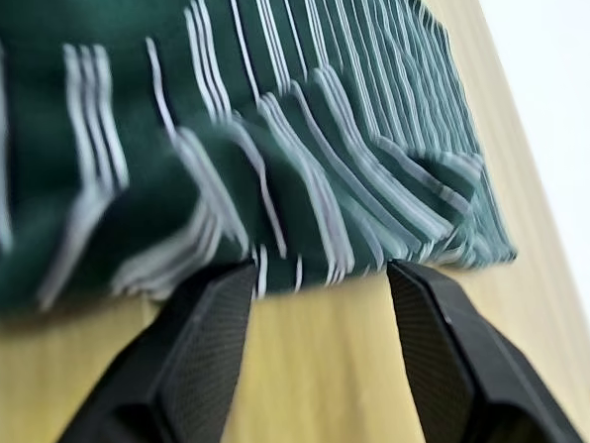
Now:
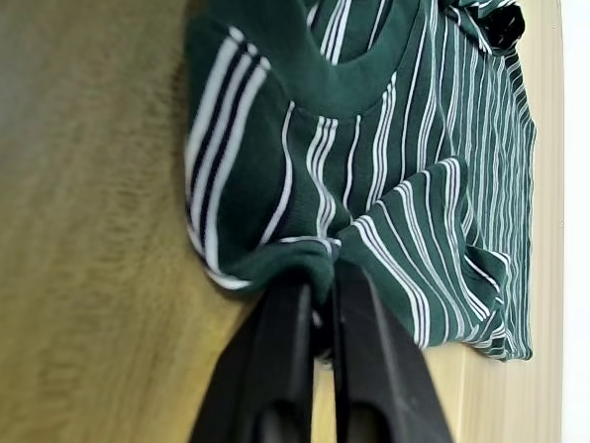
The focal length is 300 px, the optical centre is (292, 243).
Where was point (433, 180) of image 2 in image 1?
[310, 97]
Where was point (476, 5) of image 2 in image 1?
out of view
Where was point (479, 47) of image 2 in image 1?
out of view
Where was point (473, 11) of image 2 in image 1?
out of view
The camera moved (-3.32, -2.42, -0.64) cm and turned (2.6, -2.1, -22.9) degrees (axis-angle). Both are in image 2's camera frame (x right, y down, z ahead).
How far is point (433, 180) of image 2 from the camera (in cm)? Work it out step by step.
Match in image 1: (310, 97)
Lens distortion: small
Corrected for the turn = (310, 97) rotated by (-2.6, 2.1, 22.9) degrees = (372, 133)
Parallax in x = 372 - 433 = -61 px
Pixels from centre = 372 - 292 = 80 px
Depth = (focal length * move right - pixels from centre * move ahead) / parallax = (300 * (-3.32) - 80 * (-0.64)) / (-61) = (-996 - (-51.2)) / (-61) = -944.8 / (-61) = 15.5 cm
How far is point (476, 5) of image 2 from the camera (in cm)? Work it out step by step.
Match in image 1: out of view, so can't triangulate
Depth: about 22.6 cm
